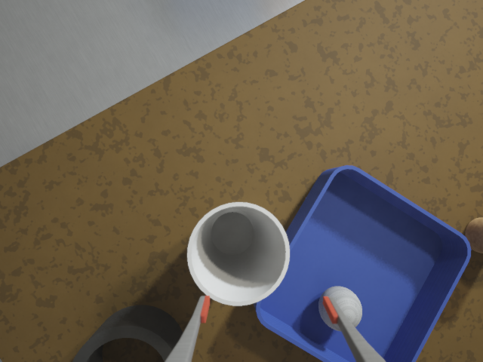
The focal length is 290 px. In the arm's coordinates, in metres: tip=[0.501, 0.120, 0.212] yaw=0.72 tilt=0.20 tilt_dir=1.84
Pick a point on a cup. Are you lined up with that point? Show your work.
Cup: at (238, 253)
Where the gripper would land: (239, 239)
Error right in the image ≈ -0.001 m
Error up in the image ≈ -0.015 m
Image right, in the arm's axes = (cos(yaw), sin(yaw)) = (cos(0.72), sin(0.72)) = (0.752, 0.659)
Image up, in the arm's axes = (-sin(yaw), cos(yaw)) = (-0.659, 0.752)
Move = error right × image right + error up × image up = -0.001 × (0.752, 0.659) + (-0.015) × (-0.659, 0.752) = (0.009, -0.012) m
Goal = tip + move = (0.501, 0.120) + (0.009, -0.012) = (0.510, 0.108) m
Distance to move = √(0.009² + (-0.012)²) = 0.015 m
Lined up (within 0.02 m)? 0.015 < 0.02, so yes
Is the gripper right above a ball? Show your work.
Ball: at (345, 303)
Where the gripper would land: (239, 239)
Error right in the image ≈ 0.100 m
Error up in the image ≈ -0.057 m
Image right, in the arm's axes = (cos(yaw), sin(yaw)) = (cos(0.72), sin(0.72)) = (0.752, 0.659)
Image up, in the arm's axes = (-sin(yaw), cos(yaw)) = (-0.659, 0.752)
Move = error right × image right + error up × image up = 0.100 × (0.752, 0.659) + (-0.057) × (-0.659, 0.752) = (0.113, 0.023) m
Goal = tip + move = (0.501, 0.120) + (0.113, 0.023) = (0.614, 0.143) m
Distance to move = √(0.113² + 0.023²) = 0.115 m
Lined up (within 0.02 m)? 0.115 ≥ 0.02, so no
